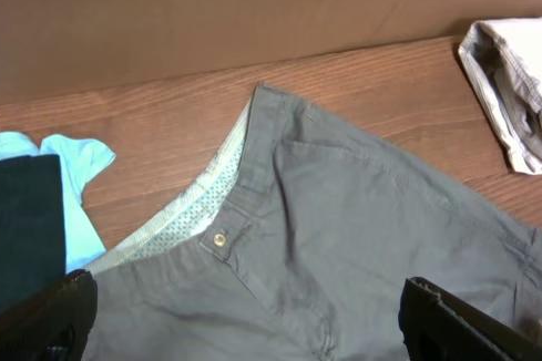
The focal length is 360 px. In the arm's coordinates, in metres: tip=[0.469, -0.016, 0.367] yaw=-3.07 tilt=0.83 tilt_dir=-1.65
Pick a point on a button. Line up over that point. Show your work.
Button: at (218, 239)
Going straight down, the gripper lands at: (199, 295)
Offset right in the picture ≈ 0.021 m
Offset up in the picture ≈ 0.069 m
Picture right, in the arm's axes = (cos(yaw), sin(yaw)) = (cos(-3.07), sin(-3.07)) = (-0.997, -0.072)
Picture up, in the arm's axes = (-sin(yaw), cos(yaw)) = (0.072, -0.997)
Move = offset right × picture right + offset up × picture up = 0.021 × (-0.997, -0.072) + 0.069 × (0.072, -0.997) = (-0.016, -0.070) m
Goal = tip + move = (0.469, -0.016) + (-0.016, -0.070) = (0.453, -0.086) m
Length of the move = √((-0.016)² + (-0.070)²) = 0.072 m
Lined up before the move (within 0.02 m)? 0.072 ≥ 0.02, so no
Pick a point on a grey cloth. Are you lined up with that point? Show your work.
Grey cloth: at (344, 218)
Going straight down, the gripper lands at: (199, 295)
Offset right in the picture ≈ 0.194 m
Offset up in the picture ≈ 0.103 m
Picture right, in the arm's axes = (cos(yaw), sin(yaw)) = (cos(-3.07), sin(-3.07)) = (-0.997, -0.072)
Picture up, in the arm's axes = (-sin(yaw), cos(yaw)) = (0.072, -0.997)
Move = offset right × picture right + offset up × picture up = 0.194 × (-0.997, -0.072) + 0.103 × (0.072, -0.997) = (-0.186, -0.117) m
Goal = tip + move = (0.469, -0.016) + (-0.186, -0.117) = (0.283, -0.133) m
Length of the move = √((-0.186)² + (-0.117)²) = 0.220 m
Lined up (within 0.02 m)? 0.220 ≥ 0.02, so no
